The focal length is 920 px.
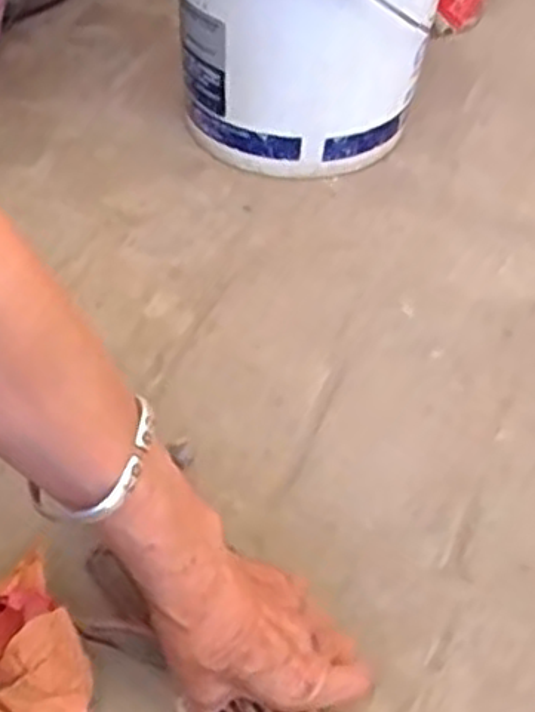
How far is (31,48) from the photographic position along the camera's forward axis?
102.0 centimetres

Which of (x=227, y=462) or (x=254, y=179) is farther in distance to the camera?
(x=254, y=179)

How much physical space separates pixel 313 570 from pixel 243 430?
11.5cm

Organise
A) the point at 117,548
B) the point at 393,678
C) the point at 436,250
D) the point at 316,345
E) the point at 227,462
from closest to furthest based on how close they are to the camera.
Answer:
the point at 117,548 → the point at 393,678 → the point at 227,462 → the point at 316,345 → the point at 436,250

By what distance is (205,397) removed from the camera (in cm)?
68.1

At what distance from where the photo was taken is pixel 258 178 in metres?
0.878

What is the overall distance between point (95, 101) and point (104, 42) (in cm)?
9.2

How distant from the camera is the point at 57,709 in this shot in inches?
19.53

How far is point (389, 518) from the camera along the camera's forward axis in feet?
2.070

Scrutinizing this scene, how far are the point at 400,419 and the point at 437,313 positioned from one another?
0.120 m

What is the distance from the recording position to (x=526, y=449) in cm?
68.1

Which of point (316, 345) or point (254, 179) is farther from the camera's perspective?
point (254, 179)

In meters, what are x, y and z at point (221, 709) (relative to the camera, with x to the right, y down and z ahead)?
(-0.024, 0.181, 0.477)

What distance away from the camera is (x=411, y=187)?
2.955ft

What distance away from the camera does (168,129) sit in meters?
0.931

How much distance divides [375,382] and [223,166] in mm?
300

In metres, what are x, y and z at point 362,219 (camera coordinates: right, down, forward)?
(0.085, -0.126, 0.861)

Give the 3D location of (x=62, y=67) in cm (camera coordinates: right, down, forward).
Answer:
(-22.8, -32.3, 99.9)

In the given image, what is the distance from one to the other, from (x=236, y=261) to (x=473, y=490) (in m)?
0.270

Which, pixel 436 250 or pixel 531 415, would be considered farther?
pixel 436 250

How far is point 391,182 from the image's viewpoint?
2.968 ft

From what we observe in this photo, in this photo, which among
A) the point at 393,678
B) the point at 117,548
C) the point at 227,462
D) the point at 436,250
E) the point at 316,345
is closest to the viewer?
the point at 117,548

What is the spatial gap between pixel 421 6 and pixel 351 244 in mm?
205
